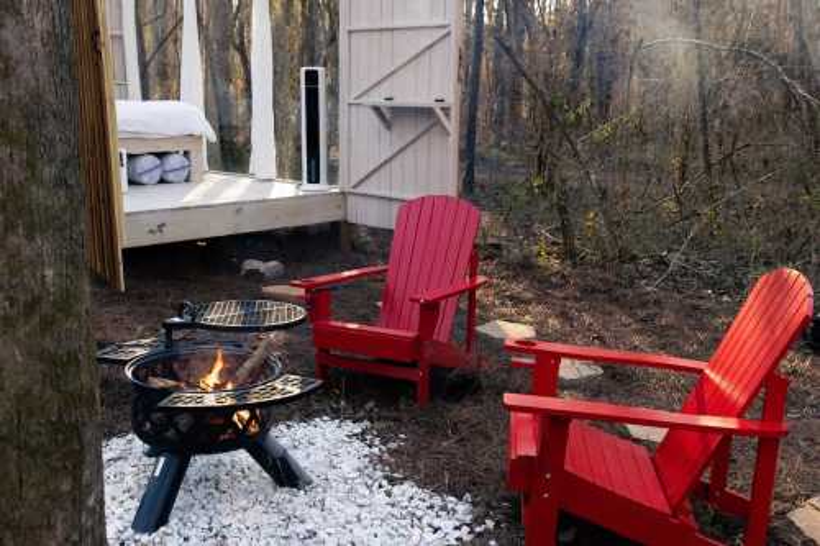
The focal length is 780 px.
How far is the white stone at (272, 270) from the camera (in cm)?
556.1
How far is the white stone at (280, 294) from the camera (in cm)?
497.3
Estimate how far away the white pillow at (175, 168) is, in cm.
651.2
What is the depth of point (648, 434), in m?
3.141
